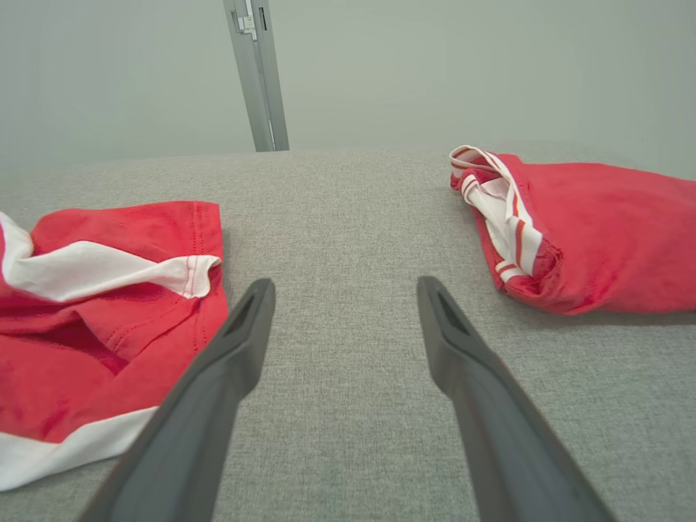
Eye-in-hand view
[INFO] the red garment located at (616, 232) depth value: 0.219 m.
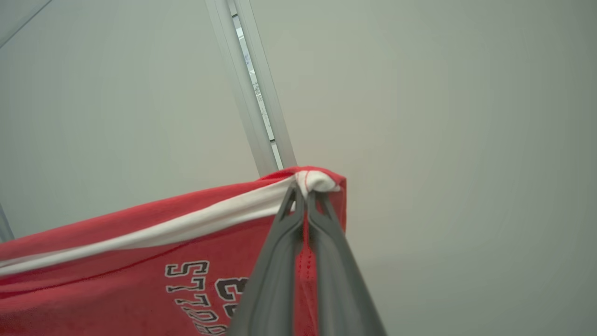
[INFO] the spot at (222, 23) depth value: 0.437 m.
